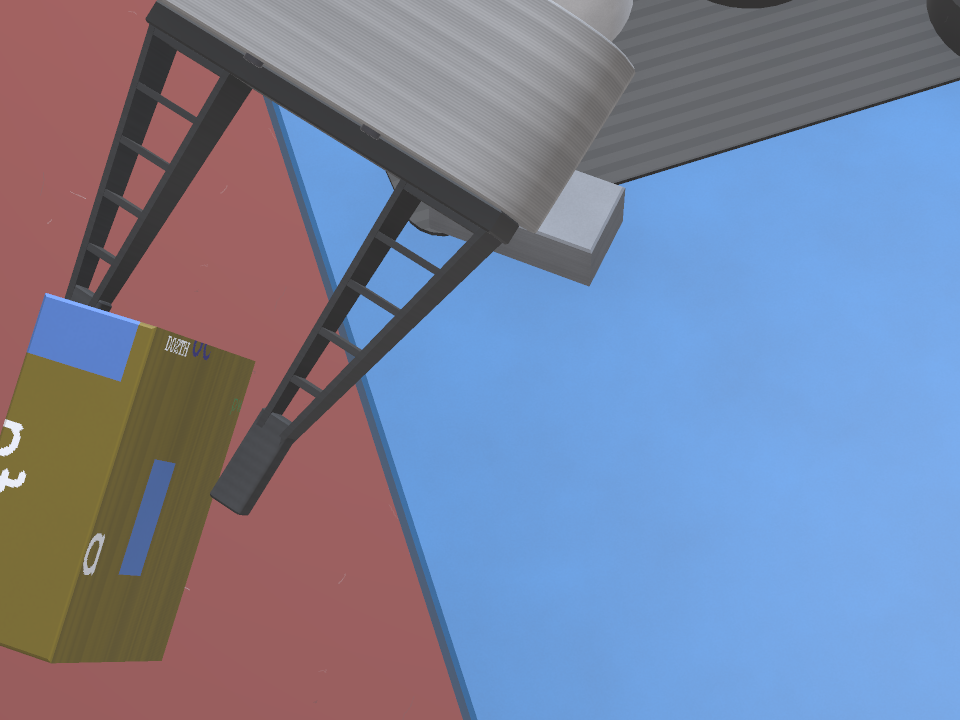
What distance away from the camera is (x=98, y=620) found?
607 mm

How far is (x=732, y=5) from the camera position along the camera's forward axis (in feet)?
3.69

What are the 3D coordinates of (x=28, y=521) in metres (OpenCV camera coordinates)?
(-0.103, 0.037, 0.590)

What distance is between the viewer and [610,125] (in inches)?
42.90

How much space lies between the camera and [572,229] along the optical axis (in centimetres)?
103.0

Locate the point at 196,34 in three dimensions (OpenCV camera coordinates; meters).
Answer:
(-0.069, -0.079, 0.624)

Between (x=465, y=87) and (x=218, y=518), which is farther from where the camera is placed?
(x=218, y=518)

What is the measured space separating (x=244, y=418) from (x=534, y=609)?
766 millimetres

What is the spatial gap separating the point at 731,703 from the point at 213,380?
37.2 centimetres

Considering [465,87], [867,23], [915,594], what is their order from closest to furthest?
[465,87]
[915,594]
[867,23]

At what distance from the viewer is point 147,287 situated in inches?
69.66

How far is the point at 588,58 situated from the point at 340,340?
0.293ft

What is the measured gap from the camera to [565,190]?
1.04 metres

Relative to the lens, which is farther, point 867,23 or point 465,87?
point 867,23

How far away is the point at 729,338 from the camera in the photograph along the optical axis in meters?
1.03

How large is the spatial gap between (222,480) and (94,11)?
1334mm

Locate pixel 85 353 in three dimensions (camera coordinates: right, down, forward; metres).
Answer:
(-0.091, -0.001, 0.591)

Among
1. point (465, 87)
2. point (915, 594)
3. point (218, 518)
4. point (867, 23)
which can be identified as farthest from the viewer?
point (218, 518)

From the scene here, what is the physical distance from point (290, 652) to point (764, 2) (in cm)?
65.2

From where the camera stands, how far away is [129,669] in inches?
63.59

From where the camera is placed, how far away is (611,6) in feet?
3.58

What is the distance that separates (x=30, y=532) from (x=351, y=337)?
0.45 m
